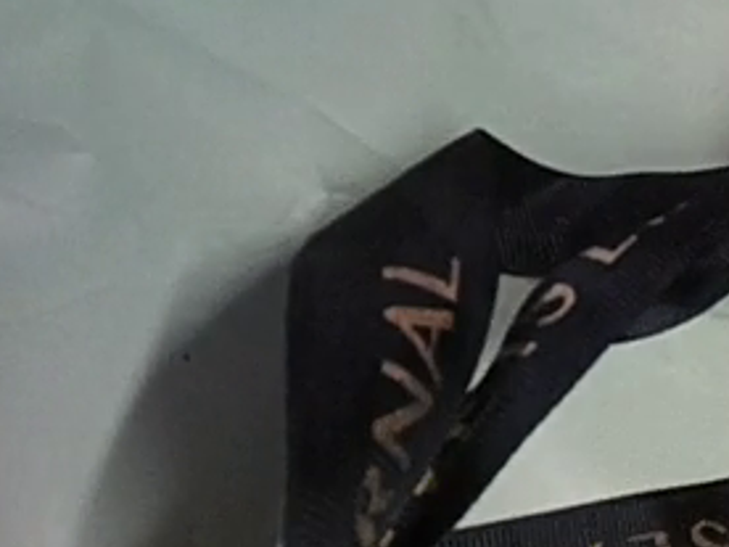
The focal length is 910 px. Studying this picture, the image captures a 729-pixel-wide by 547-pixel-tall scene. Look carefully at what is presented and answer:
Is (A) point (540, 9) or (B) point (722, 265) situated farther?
(A) point (540, 9)

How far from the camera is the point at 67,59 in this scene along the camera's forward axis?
0.454ft

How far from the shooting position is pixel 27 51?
0.137m

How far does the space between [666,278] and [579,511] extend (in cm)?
3.9

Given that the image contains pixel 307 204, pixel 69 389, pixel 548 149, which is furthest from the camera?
pixel 548 149

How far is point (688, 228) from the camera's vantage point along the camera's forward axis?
0.142 m

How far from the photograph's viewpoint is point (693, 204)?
0.146 metres

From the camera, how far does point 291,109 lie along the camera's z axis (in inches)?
5.79

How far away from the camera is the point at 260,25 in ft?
0.497

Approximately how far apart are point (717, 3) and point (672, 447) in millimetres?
103

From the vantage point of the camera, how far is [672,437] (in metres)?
0.137

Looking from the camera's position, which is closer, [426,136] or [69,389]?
[69,389]

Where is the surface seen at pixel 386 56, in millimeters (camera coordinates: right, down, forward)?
(4, -39, 159)

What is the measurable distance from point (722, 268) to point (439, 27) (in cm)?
6.9

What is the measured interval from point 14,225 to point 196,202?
0.028 m

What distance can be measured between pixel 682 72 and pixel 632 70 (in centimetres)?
1.1

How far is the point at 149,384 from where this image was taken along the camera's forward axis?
12.5 centimetres

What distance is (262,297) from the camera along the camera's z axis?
13.5cm

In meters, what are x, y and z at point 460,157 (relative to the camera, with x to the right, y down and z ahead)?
(0.016, -0.019, 0.151)

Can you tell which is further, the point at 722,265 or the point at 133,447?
the point at 722,265

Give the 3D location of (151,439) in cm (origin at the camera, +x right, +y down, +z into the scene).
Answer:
(-2.9, 2.3, 12.2)

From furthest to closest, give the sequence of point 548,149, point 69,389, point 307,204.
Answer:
1. point 548,149
2. point 307,204
3. point 69,389

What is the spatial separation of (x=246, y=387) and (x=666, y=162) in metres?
0.091
